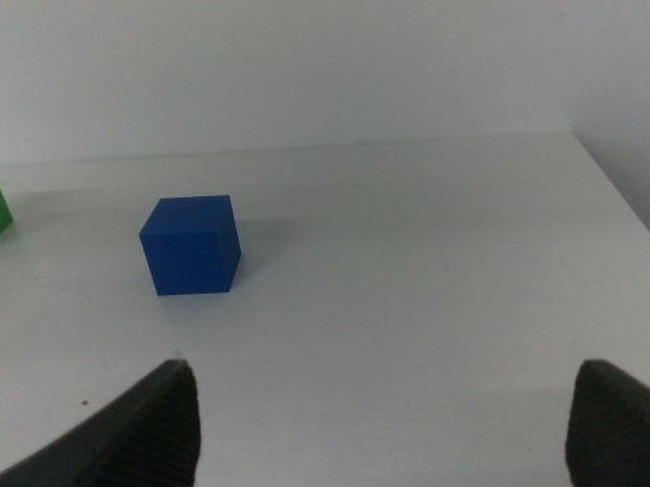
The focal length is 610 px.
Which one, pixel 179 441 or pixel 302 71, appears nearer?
pixel 179 441

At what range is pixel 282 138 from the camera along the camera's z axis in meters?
0.631

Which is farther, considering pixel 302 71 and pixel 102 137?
pixel 102 137

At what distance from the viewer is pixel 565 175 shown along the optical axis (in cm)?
54.4

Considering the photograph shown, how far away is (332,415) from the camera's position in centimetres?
32.2

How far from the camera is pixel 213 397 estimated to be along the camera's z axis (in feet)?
1.122

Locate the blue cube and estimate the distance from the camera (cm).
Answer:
[191, 244], 40.6 cm

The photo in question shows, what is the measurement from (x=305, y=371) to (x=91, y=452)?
27.5cm

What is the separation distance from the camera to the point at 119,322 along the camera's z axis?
16.06 inches

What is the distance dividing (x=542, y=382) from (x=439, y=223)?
0.599ft

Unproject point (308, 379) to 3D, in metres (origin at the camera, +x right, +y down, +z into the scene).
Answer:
(-0.010, 0.077, 0.347)

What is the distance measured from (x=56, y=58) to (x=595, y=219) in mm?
507

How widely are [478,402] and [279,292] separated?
0.159m

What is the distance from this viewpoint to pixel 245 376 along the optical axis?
0.354 meters

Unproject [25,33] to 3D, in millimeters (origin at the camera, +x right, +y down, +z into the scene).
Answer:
(-279, -196, 582)

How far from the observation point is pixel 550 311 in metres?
0.380

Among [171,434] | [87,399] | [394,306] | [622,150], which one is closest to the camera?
[171,434]

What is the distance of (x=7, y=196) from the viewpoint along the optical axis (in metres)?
0.594
